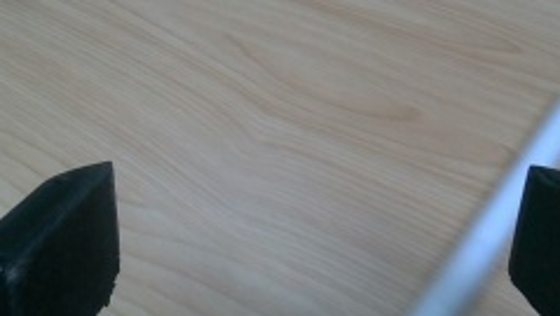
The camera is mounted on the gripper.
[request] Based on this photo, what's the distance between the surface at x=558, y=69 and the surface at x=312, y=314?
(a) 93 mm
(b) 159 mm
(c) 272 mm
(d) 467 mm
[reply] (b) 159 mm
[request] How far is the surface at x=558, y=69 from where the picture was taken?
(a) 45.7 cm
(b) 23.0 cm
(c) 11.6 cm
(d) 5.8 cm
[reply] (b) 23.0 cm
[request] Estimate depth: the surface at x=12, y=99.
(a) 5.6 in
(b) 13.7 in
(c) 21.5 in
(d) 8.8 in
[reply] (d) 8.8 in
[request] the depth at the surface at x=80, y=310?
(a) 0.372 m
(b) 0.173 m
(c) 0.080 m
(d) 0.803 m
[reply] (c) 0.080 m
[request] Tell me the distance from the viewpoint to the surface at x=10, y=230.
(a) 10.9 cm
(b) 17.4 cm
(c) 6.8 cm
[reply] (c) 6.8 cm
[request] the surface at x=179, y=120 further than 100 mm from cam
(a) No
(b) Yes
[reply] (b) Yes
